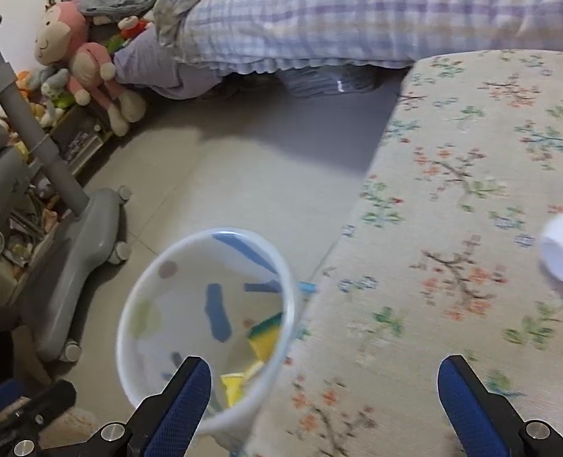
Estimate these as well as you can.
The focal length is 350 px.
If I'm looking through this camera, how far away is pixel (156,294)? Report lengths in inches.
13.3
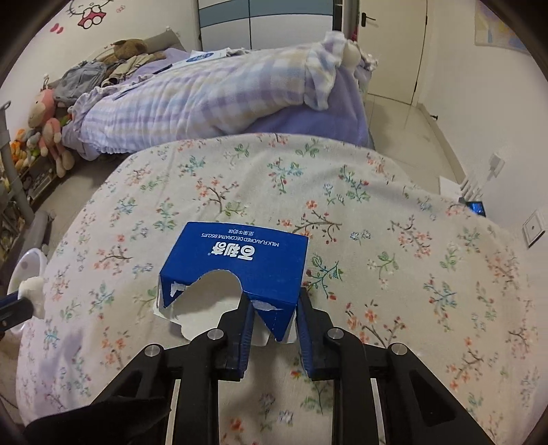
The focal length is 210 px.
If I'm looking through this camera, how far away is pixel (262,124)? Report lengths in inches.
12.0
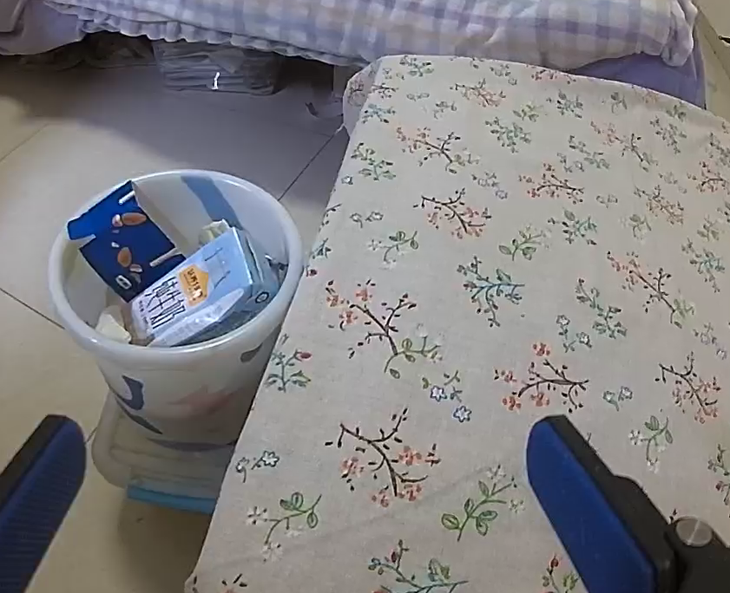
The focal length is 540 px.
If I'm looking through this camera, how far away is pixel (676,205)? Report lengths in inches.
17.3
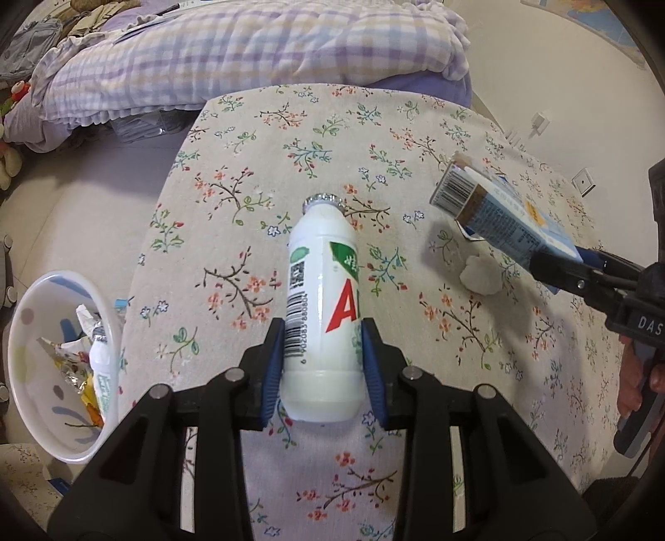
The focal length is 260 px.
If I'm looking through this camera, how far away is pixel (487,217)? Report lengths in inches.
5.2
